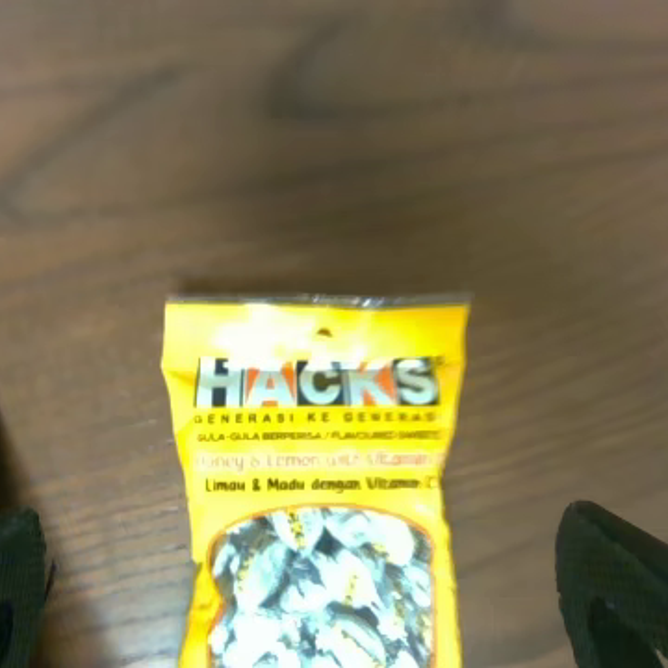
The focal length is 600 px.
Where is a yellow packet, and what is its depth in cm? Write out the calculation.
Pixel: (316, 379)
Opposite edges: (186, 482), (438, 482)
Size in the image = 438 - 186 = 252 px
Real size ≈ 8.9 cm
Distance = focal length × real size / size in the image = 600 × 8.9 / 252 = 21.2 cm
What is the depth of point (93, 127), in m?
0.260
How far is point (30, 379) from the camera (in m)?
0.248
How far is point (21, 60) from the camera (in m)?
0.265
